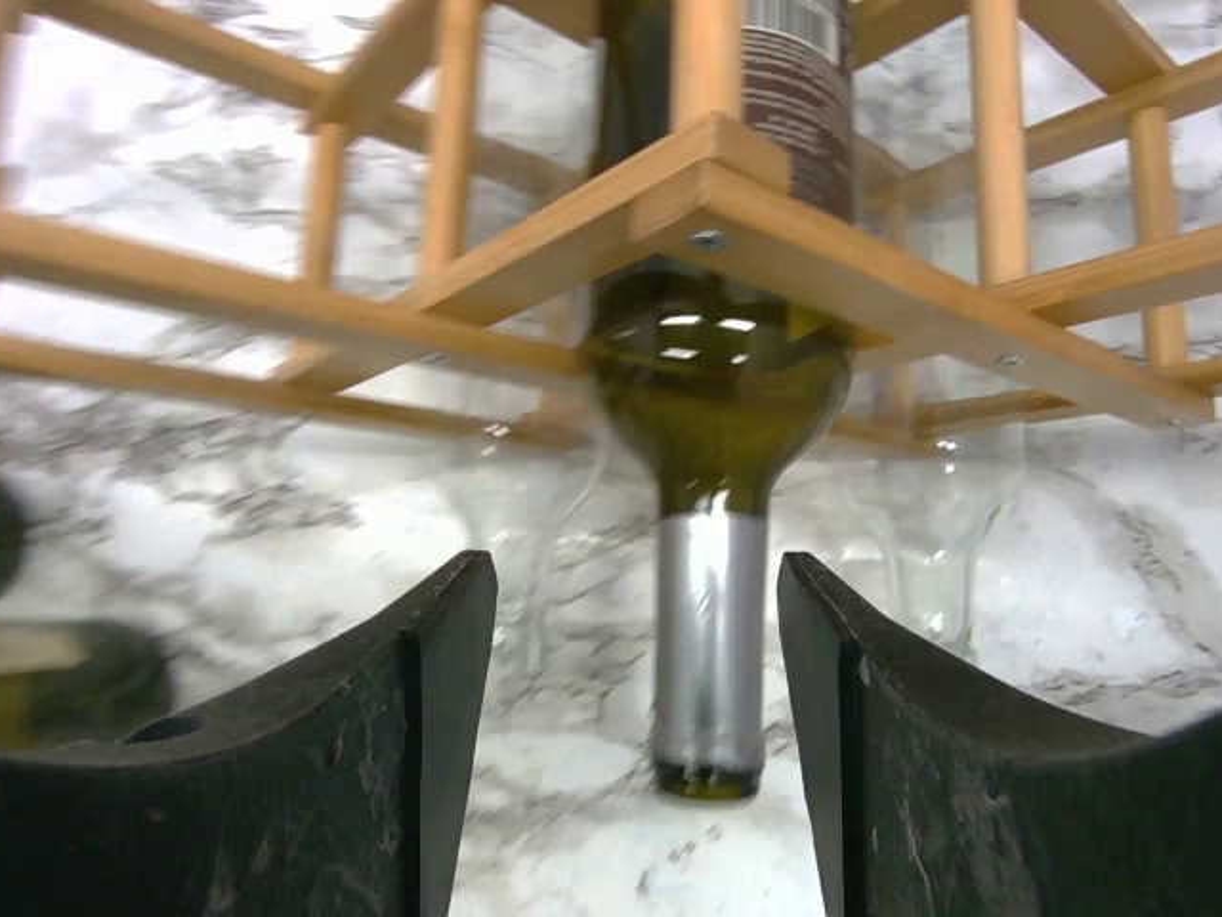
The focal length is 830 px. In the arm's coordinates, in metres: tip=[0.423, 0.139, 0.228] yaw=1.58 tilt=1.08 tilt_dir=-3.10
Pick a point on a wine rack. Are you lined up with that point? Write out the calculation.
Wine rack: pixel (695, 201)
Going straight down, the gripper lands at: (663, 588)
Offset right in the image ≈ 0.013 m
Offset up in the image ≈ 0.058 m
Image right, in the arm's axes = (cos(yaw), sin(yaw)) = (cos(1.58), sin(1.58)) = (-0.009, 1.000)
Image up, in the arm's axes = (-sin(yaw), cos(yaw)) = (-1.000, -0.009)
Move = offset right · image right + offset up · image up = 0.013 · (-0.009, 1.000) + 0.058 · (-1.000, -0.009) = (-0.058, 0.012) m
New position = tip + move = (0.423, 0.139) + (-0.058, 0.012) = (0.365, 0.151) m
Length of the move = √((-0.058)² + 0.012²) = 0.059 m
Lined up (within 0.02 m)? 0.059 ≥ 0.02, so no
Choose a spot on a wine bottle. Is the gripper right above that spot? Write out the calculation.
Wine bottle: pixel (716, 362)
Going straight down, the gripper lands at: (663, 588)
Offset right in the image ≈ 0.014 m
Offset up in the image ≈ 0.053 m
Image right, in the arm's axes = (cos(yaw), sin(yaw)) = (cos(1.58), sin(1.58)) = (-0.009, 1.000)
Image up, in the arm's axes = (-sin(yaw), cos(yaw)) = (-1.000, -0.009)
Move = offset right · image right + offset up · image up = 0.014 · (-0.009, 1.000) + 0.053 · (-1.000, -0.009) = (-0.053, 0.014) m
New position = tip + move = (0.423, 0.139) + (-0.053, 0.014) = (0.370, 0.153) m
Length of the move = √((-0.053)² + 0.014²) = 0.055 m
Lined up (within 0.02 m)? 0.055 ≥ 0.02, so no
